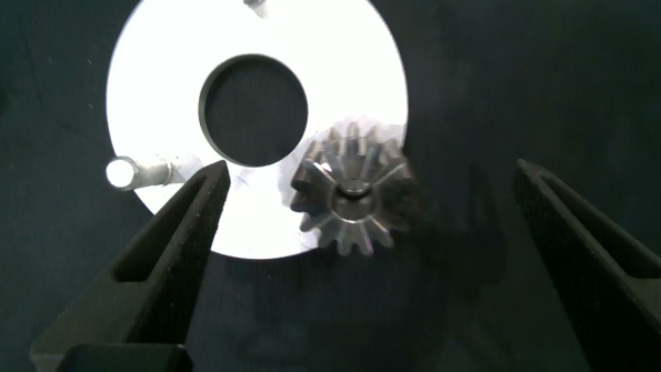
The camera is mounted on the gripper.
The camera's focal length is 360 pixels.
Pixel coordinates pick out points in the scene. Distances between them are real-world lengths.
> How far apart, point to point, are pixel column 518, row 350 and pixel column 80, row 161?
237 mm.
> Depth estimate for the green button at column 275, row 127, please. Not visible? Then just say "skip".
skip
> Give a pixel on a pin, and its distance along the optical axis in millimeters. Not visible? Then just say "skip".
column 132, row 172, 146 mm
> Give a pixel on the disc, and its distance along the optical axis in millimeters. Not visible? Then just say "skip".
column 343, row 66, 160 mm
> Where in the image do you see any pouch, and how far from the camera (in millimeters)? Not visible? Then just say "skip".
skip
